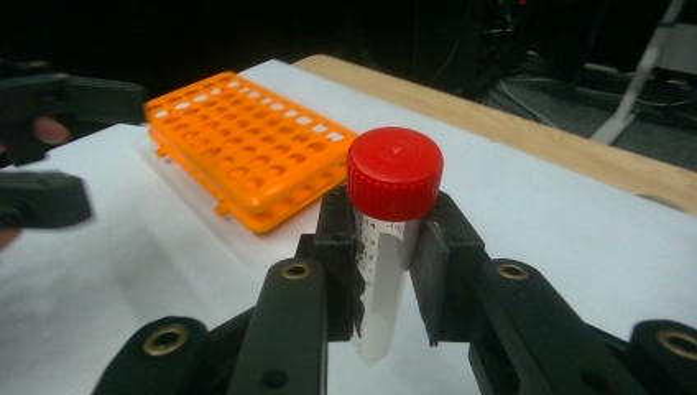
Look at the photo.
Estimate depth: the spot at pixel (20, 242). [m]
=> About 0.322 m from the camera.
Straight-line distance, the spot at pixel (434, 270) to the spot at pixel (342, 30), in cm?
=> Just about 162.9 cm.
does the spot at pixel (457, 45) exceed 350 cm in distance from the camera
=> no
